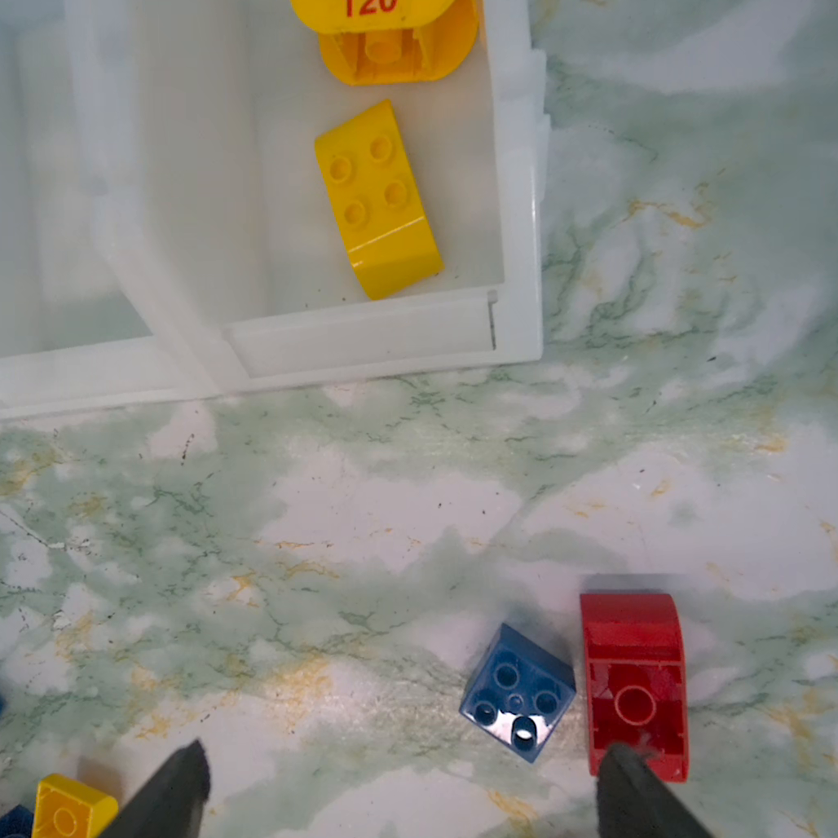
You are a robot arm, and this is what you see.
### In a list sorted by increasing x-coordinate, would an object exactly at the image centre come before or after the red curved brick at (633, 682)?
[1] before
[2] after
[1] before

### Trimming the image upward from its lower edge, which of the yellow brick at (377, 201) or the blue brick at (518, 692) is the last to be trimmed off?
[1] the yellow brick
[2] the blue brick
[1] the yellow brick

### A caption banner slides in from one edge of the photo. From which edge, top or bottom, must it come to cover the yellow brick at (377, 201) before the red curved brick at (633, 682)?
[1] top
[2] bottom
[1] top

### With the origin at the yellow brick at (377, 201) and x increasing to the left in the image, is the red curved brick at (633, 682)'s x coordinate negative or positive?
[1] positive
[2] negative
[2] negative

